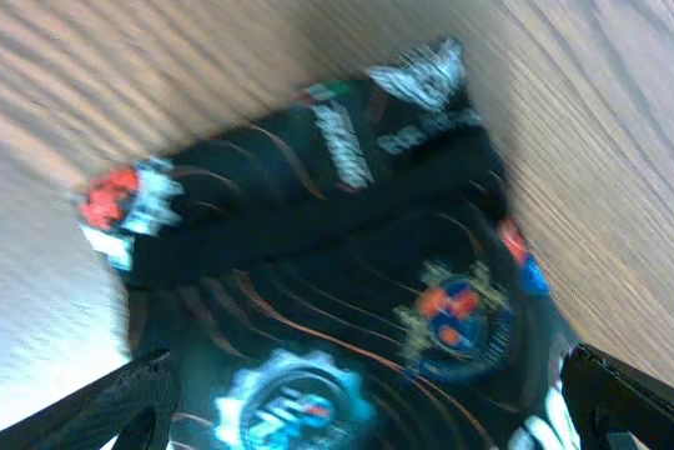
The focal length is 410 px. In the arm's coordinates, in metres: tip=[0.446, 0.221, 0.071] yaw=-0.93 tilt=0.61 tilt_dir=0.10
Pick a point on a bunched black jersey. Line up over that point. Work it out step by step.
Bunched black jersey: at (345, 249)
Spot straight below the gripper: (320, 329)
Error right in the image ≈ 0.010 m
Error up in the image ≈ 0.028 m
Image right, in the arm's axes = (cos(yaw), sin(yaw)) = (cos(-0.93), sin(-0.93)) = (0.598, -0.802)
Image up, in the arm's axes = (-sin(yaw), cos(yaw)) = (0.802, 0.598)
Move = error right × image right + error up × image up = 0.010 × (0.598, -0.802) + 0.028 × (0.802, 0.598) = (0.028, 0.009) m
New position = tip + move = (0.446, 0.221) + (0.028, 0.009) = (0.474, 0.230) m
Distance to move = √(0.028² + 0.009²) = 0.029 m
Lined up before moving (within 0.02 m)? 0.029 ≥ 0.02, so no
